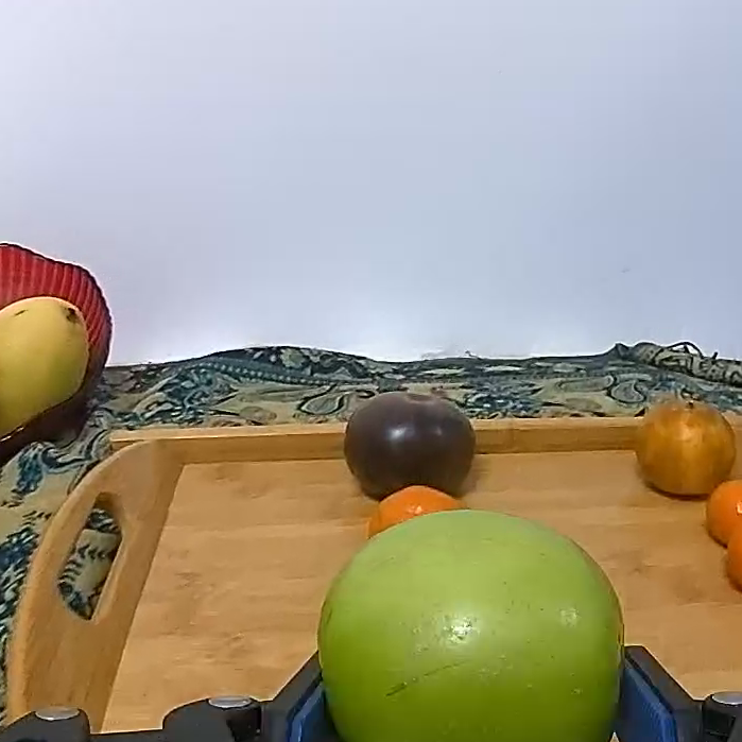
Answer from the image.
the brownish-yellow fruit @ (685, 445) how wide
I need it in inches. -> 2.0in
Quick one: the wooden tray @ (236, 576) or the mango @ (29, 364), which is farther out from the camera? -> The mango
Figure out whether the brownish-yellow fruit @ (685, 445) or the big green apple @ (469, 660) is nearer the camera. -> The big green apple
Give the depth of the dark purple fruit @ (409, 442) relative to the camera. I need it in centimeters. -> 37.5cm
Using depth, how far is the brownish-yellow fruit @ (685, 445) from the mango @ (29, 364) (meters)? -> 0.387m
